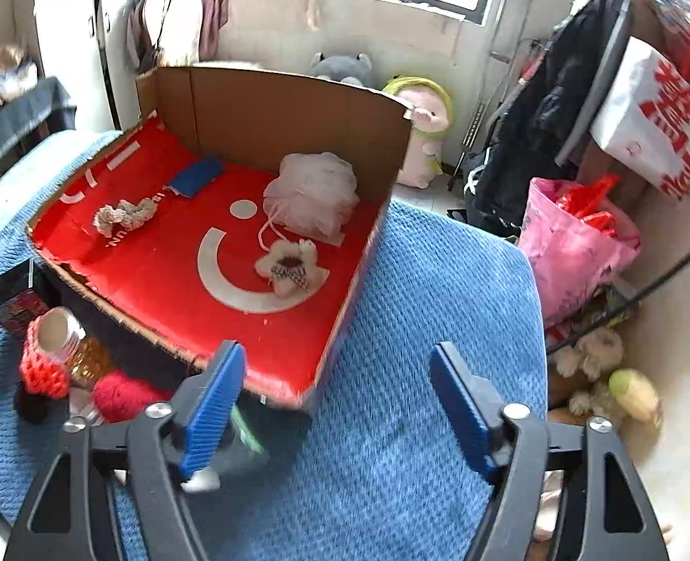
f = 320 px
point (390, 400) depth (from camera): 246 millimeters
depth reading for point (414, 344): 277 millimeters
point (487, 246) depth estimate: 374 millimeters
Euclidean distance point (487, 246) to point (486, 146): 1428 millimeters
farther target (point (486, 146), point (219, 89)): point (486, 146)
